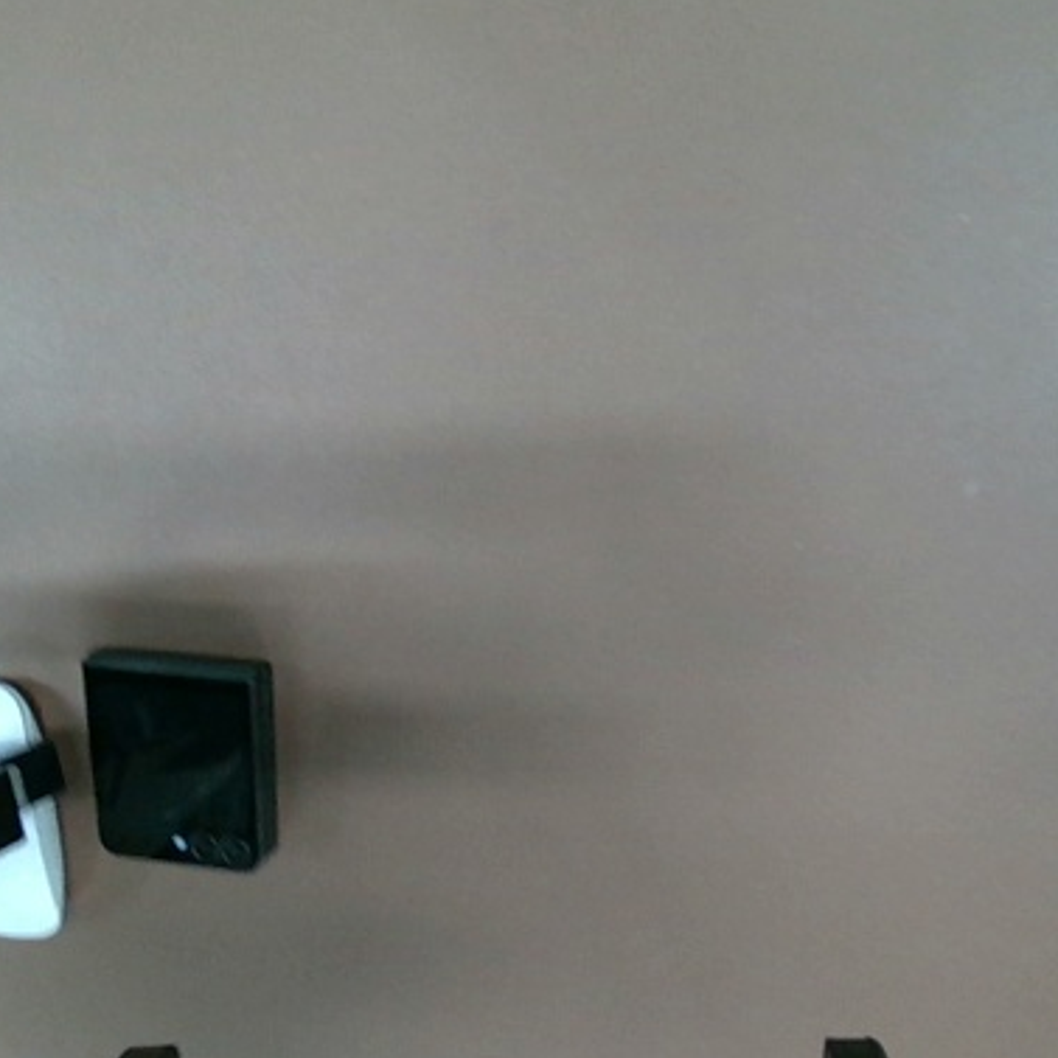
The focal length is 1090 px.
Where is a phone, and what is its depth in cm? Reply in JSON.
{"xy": [181, 761], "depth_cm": 41.4}
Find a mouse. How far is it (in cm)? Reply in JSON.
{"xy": [15, 893], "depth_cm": 44.1}
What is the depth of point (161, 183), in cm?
37.4
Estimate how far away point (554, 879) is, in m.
0.413
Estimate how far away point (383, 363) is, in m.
0.375
